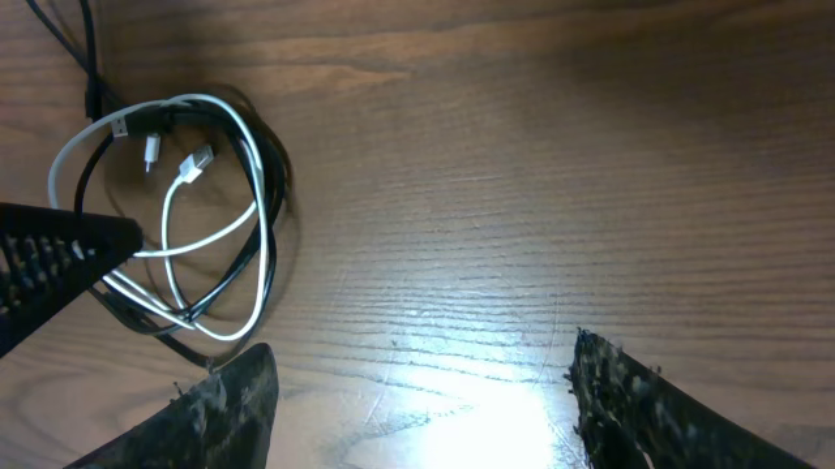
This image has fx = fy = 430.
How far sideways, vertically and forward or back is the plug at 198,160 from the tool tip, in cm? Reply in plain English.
It's 13.5cm left, 0.3cm up and 18.4cm forward.

